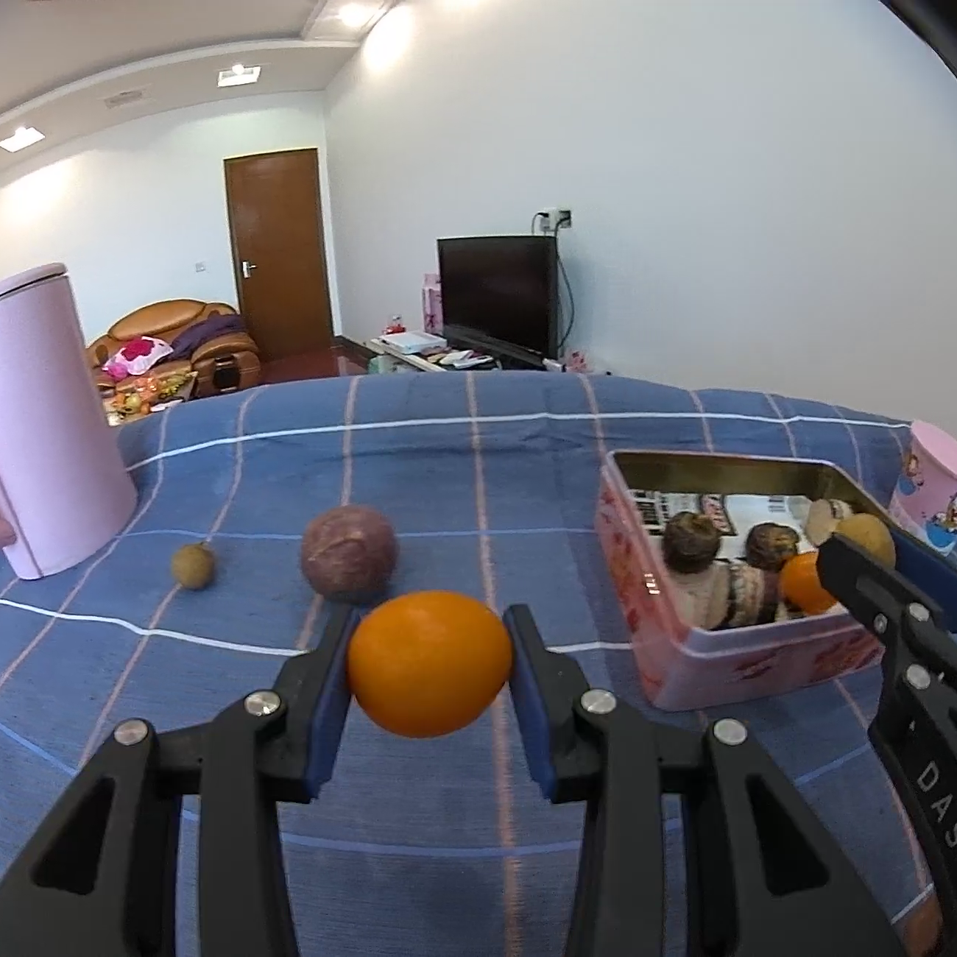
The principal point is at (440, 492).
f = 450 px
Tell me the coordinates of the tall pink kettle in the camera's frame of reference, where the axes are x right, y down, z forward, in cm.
(-26.6, -1.0, 24.1)
